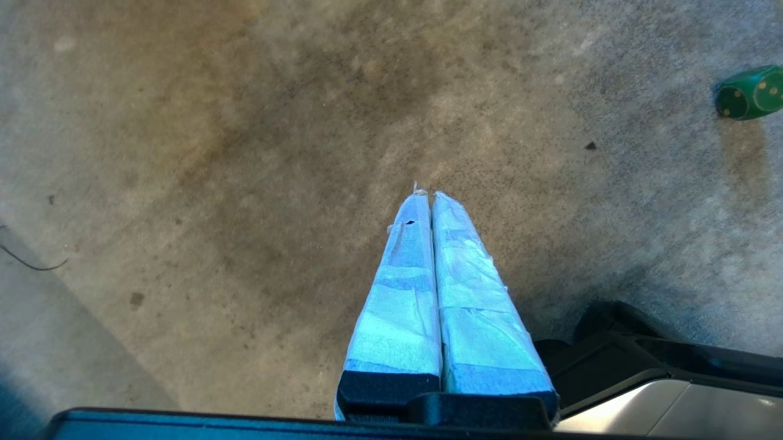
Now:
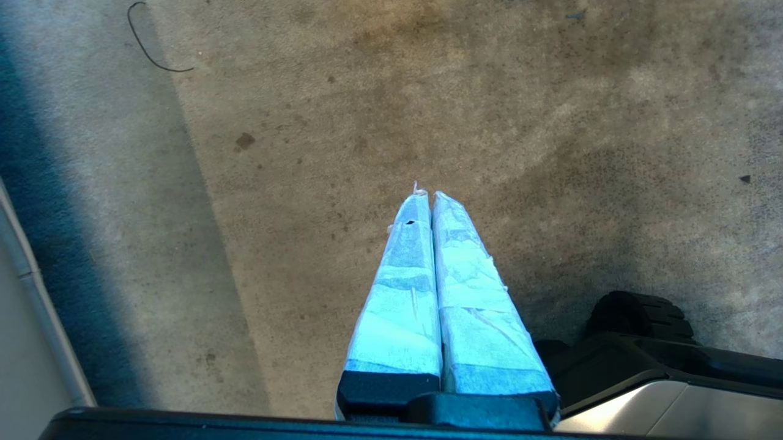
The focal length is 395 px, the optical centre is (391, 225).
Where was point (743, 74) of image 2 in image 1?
[537, 57]
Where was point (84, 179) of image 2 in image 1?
[28, 380]
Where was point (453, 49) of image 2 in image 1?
[264, 152]
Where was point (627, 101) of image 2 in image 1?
[441, 126]
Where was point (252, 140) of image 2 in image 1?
[142, 296]
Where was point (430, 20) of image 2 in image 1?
[232, 138]
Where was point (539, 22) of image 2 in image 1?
[326, 96]
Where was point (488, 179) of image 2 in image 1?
[352, 247]
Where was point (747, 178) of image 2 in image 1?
[593, 145]
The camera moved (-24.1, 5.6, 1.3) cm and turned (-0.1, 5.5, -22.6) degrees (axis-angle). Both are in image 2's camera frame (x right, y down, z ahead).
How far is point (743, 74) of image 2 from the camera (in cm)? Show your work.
Match in image 1: (537, 57)
Lens distortion: small
With the camera's turn undone = (537, 57) rotated by (0.1, -5.5, 22.6) degrees = (547, 122)
Parallax in x = 547 − 743 = -196 px
Pixels from centre = 547 − 391 = 156 px
Depth = (focal length × move right − pixels from centre × move ahead) ÷ parallax = (395 × (-24.1) − 156 × 1.3) ÷ (-196) = (-9519.5 − 202.8) ÷ (-196) = -9722.3 ÷ (-196) = 49.6 cm
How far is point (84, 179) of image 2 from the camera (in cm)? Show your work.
Match in image 1: (28, 380)
Lens distortion: small
With the camera's turn undone = (28, 380) rotated by (0.1, -5.5, 22.6) degrees = (-85, 220)
Parallax in x = -85 − 84 = -169 px
Pixels from centre = -85 − 391 = -476 px
Depth = (focal length × move right − pixels from centre × move ahead) ÷ parallax = (395 × (-24.1) − (-476) × 1.3) ÷ (-169) = (-9519.5 − (-618.8)) ÷ (-169) = -8900.7 ÷ (-169) = 52.7 cm
